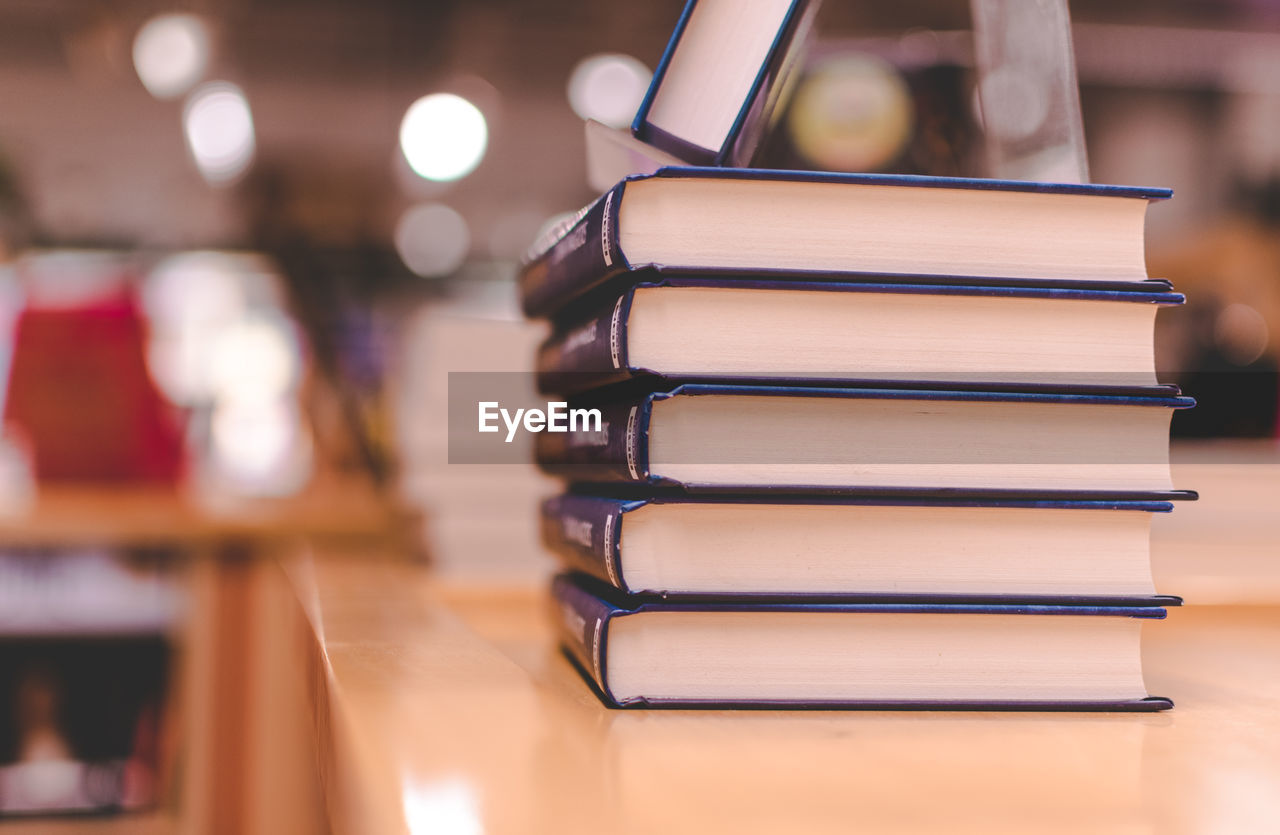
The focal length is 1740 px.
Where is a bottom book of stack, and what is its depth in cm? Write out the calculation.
Pixel: (855, 601)
Edges: (553, 585), (1178, 601)
Apparent size = sqrt((1178 - 553)**2 + (601 - 585)**2) = 625 px
True size ~ 18.0 cm
Depth = focal length * true size / apparent size = 1740 * 18.0 / 625 = 50.1 cm
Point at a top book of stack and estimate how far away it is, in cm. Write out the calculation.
Pixel: (842, 233)
Edges: (535, 243), (1139, 228)
Apparent size = sqrt((1139 - 535)**2 + (243 - 228)**2) = 604 px
True size ~ 17.5 cm
Depth = focal length * true size / apparent size = 1740 * 17.5 / 604 = 50.4 cm
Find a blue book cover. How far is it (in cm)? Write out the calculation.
Pixel: (611, 270)
Edges: (524, 260), (1169, 194)
Apparent size = sqrt((1169 - 524)**2 + (260 - 194)**2) = 648 px
True size ~ 19.7 cm
Depth = focal length * true size / apparent size = 1740 * 19.7 / 648 = 52.9 cm
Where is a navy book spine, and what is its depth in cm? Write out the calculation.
Pixel: (574, 258)
Edges: (524, 310), (626, 181)
Apparent size = sqrt((626 - 524)**2 + (310 - 181)**2) = 164 px
True size ~ 5.1 cm
Depth = focal length * true size / apparent size = 1740 * 5.1 / 164 = 54.1 cm
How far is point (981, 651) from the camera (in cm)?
50.3
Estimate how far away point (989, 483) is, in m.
0.502
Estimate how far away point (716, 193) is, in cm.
49.4
